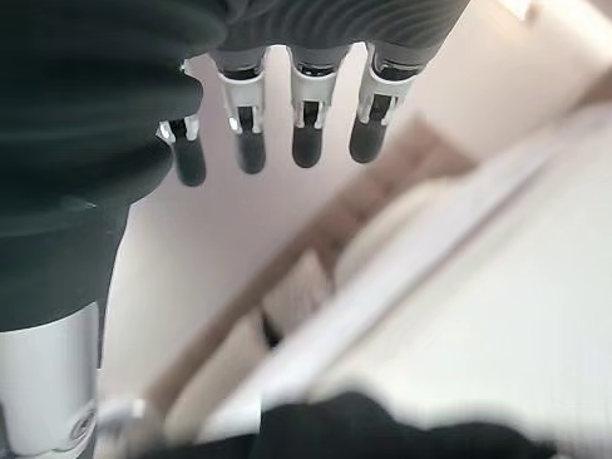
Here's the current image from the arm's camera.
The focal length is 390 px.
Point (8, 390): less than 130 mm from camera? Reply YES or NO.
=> YES.
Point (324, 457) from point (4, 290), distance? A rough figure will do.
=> It's about 115 mm.
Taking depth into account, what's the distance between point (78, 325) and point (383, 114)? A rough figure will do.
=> About 129 mm apart.
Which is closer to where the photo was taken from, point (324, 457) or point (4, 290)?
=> Point (4, 290) is nearer.
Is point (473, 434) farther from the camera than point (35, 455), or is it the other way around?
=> It's point (473, 434).
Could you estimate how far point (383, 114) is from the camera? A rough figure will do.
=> Depth: 157 mm.
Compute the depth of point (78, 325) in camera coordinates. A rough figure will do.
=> Depth: 70 mm.
